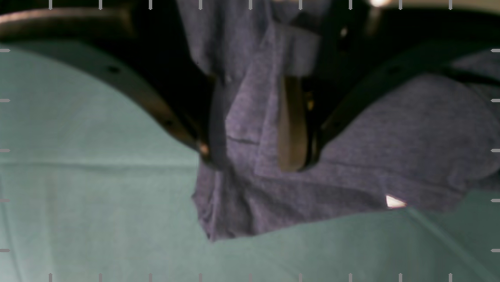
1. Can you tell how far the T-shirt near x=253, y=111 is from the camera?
The T-shirt near x=253, y=111 appears at a camera distance of 17.3 centimetres.
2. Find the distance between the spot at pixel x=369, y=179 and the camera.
The camera is separated from the spot at pixel x=369, y=179 by 19.5 centimetres.
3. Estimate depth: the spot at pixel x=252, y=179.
The distance from the camera to the spot at pixel x=252, y=179 is 21.0 centimetres.
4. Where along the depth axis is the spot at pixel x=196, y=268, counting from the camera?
In camera coordinates, the spot at pixel x=196, y=268 has a depth of 25.2 centimetres.
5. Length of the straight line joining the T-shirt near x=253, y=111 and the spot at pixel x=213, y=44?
Going straight from the T-shirt near x=253, y=111 to the spot at pixel x=213, y=44 covers 7.1 centimetres.
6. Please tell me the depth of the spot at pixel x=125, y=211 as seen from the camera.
The spot at pixel x=125, y=211 is at a depth of 25.1 centimetres.
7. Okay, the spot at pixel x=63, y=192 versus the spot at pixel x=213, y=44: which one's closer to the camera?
Of the spot at pixel x=63, y=192 and the spot at pixel x=213, y=44, the shallower in depth is the spot at pixel x=213, y=44.
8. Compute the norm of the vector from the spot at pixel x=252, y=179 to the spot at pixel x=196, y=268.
From the spot at pixel x=252, y=179 to the spot at pixel x=196, y=268 it is 12.4 centimetres.
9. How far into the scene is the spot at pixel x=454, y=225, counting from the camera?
From the viewpoint of this photo, the spot at pixel x=454, y=225 is 20.9 centimetres away.
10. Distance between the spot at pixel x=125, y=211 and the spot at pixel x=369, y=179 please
The distance from the spot at pixel x=125, y=211 to the spot at pixel x=369, y=179 is 24.0 centimetres.
